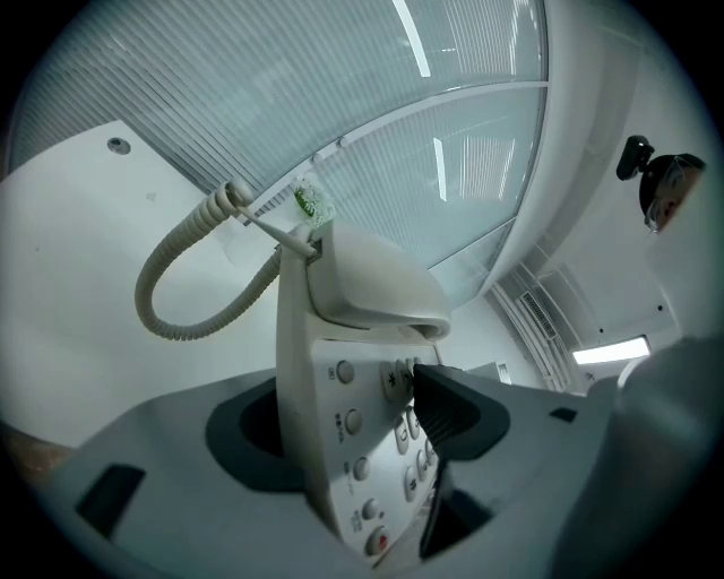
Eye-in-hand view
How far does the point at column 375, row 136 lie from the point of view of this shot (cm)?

Roughly 41.1 centimetres.

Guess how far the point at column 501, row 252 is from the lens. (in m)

Roughly 1.603 metres.

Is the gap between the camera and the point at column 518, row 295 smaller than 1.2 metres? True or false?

False.

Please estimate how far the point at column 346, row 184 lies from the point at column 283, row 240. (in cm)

56.4 centimetres

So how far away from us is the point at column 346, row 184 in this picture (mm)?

Looks like 521 millimetres.

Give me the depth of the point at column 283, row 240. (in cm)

I'd say 6.2 centimetres.

